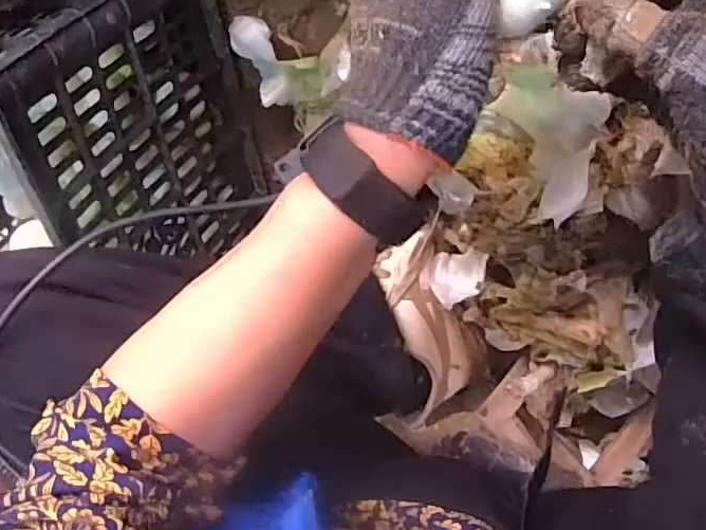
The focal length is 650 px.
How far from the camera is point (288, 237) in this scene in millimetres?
251

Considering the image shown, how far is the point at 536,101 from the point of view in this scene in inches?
14.01

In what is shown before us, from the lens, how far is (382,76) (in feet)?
0.770

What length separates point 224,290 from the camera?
253 mm

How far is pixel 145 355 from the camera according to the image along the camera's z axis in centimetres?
26.2

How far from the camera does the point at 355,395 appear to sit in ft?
1.563

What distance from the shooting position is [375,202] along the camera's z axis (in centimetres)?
25.5

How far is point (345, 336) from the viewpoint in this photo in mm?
484
